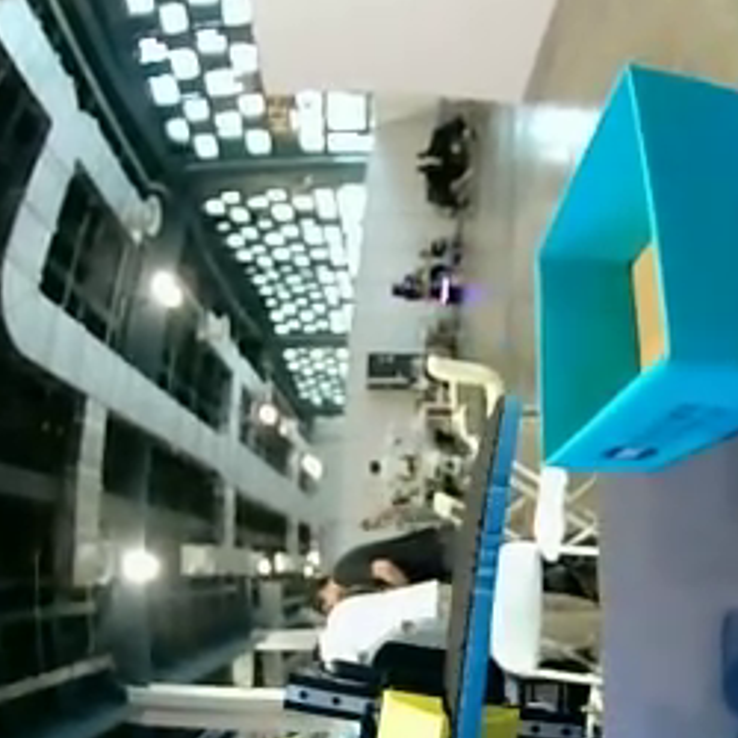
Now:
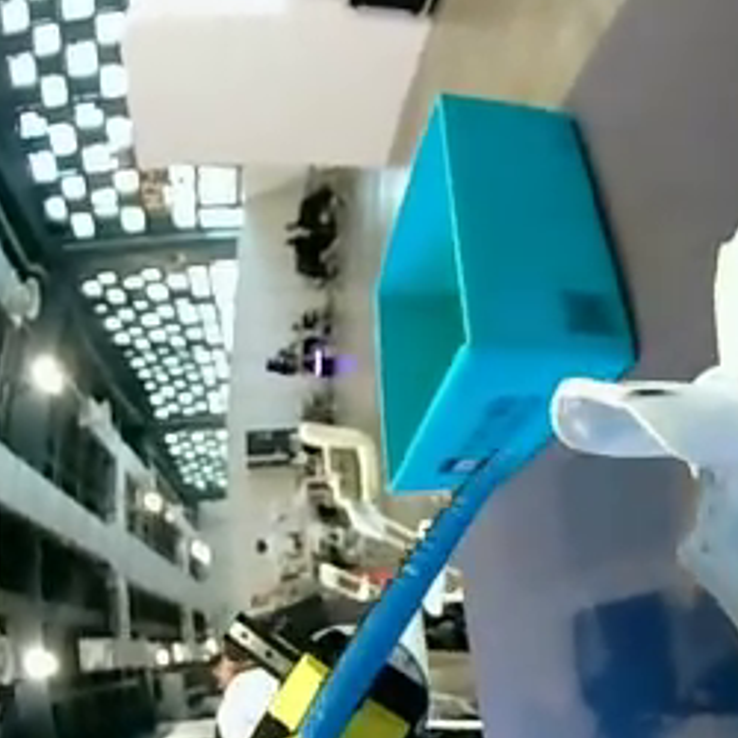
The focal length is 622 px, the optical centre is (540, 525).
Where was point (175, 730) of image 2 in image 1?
[268, 638]
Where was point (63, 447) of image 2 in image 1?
[179, 358]
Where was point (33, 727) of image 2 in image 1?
[127, 627]
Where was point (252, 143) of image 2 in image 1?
[382, 72]
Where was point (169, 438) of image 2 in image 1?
[288, 354]
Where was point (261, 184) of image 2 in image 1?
[391, 112]
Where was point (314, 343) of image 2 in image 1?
[441, 271]
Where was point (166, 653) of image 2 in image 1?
[268, 563]
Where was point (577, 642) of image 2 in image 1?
[723, 641]
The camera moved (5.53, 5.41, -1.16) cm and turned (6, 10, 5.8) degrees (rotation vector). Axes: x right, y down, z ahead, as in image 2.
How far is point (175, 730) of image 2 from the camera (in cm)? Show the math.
In image 1: (268, 638)
Lens distortion: too large to triangulate
Depth ≈ 621.1 cm
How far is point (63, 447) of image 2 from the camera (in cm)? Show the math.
In image 1: (179, 358)
Lens distortion: too large to triangulate
Depth ≈ 590.6 cm
